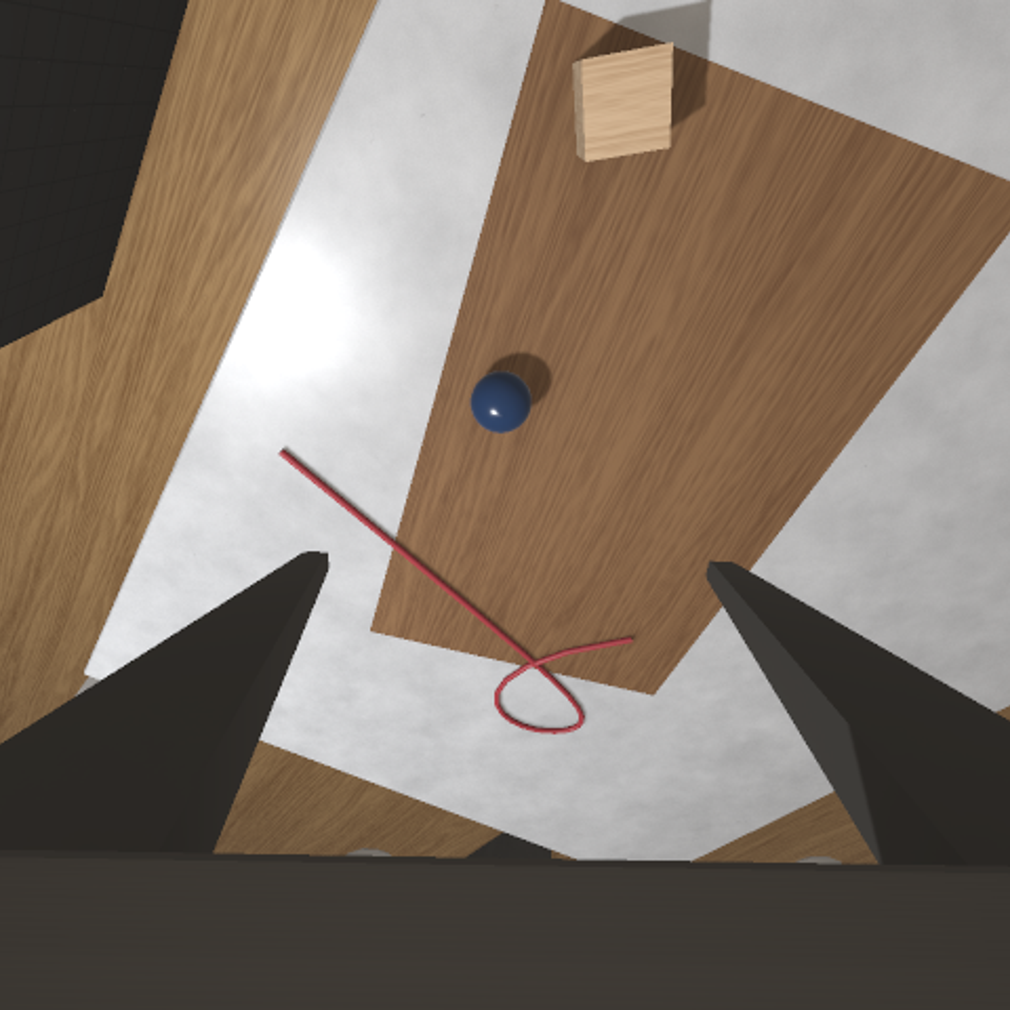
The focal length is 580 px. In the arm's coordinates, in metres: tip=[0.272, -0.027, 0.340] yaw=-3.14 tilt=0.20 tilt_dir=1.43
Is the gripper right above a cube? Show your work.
Cube: pixel (623, 102)
Where the gripper would land: (508, 255)
Gap right in the image ~ 0.048 m
Gap up in the image ~ 0.077 m
Image right, in the arm's axes = (cos(yaw), sin(yaw)) = (cos(-3.14), sin(-3.14)) = (-1.000, -0.002)
Image up, in the arm's axes = (-sin(yaw), cos(yaw)) = (0.002, -1.000)
Move = gap right * image right + gap up * image up = 0.048 * (-1.000, -0.002) + 0.077 * (0.002, -1.000) = (-0.048, -0.077) m
Goal = tip + move = (0.272, -0.027) + (-0.048, -0.077) = (0.224, -0.104) m
Distance to move = sqrt((-0.048)**2 + (-0.077)**2) = 0.091 m
Lined up (within 0.02 m)? 0.091 >= 0.02, so no
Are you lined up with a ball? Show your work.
Ball: pixel (501, 402)
Where the gripper would land: (508, 255)
Gap right in the image ~ 0.000 m
Gap up in the image ~ -0.077 m
Image right, in the arm's axes = (cos(yaw), sin(yaw)) = (cos(-3.14), sin(-3.14)) = (-1.000, -0.002)
Image up, in the arm's axes = (-sin(yaw), cos(yaw)) = (0.002, -1.000)
Move = gap right * image right + gap up * image up = 0.000 * (-1.000, -0.002) + (-0.077) * (0.002, -1.000) = (0.000, 0.077) m
Goal = tip + move = (0.272, -0.027) + (0.000, 0.077) = (0.272, 0.050) m
Distance to move = sqrt(0.000**2 + 0.077**2) = 0.077 m
Lined up (within 0.02 m)? 0.077 >= 0.02, so no
